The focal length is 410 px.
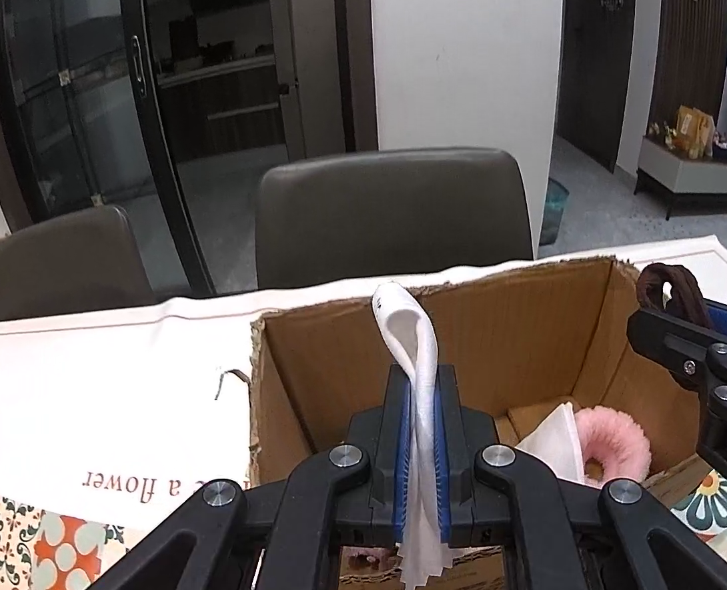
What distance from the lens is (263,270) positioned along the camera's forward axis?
0.540 meters

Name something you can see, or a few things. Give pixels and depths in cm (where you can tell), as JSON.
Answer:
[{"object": "pink fluffy ring", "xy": [615, 443]}, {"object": "open cardboard box", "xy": [531, 325], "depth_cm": 25.2}, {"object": "white cloth strip", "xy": [418, 353], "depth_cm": 11.5}, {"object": "white cover", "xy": [91, 372], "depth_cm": 40.5}]

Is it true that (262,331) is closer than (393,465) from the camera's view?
No

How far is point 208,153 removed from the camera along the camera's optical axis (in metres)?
3.003

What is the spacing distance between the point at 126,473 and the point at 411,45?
1168 millimetres

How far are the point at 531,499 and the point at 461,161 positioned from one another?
1.674 ft

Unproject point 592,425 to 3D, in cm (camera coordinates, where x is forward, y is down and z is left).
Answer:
(22.9, 8.9, -14.7)

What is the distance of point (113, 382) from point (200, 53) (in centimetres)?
334.8

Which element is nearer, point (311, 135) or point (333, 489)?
point (333, 489)

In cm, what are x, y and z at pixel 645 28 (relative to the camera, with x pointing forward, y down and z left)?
(161.5, -159.3, -162.5)

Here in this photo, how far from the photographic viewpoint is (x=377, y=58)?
40.49 inches

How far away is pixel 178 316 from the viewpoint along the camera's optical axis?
1.531ft

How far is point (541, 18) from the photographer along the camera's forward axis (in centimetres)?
93.7

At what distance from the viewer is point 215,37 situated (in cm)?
272.6

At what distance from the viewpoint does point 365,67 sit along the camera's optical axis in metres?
1.045

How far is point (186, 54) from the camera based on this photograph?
2776mm

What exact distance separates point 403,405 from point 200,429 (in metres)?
0.306

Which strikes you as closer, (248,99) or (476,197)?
(476,197)
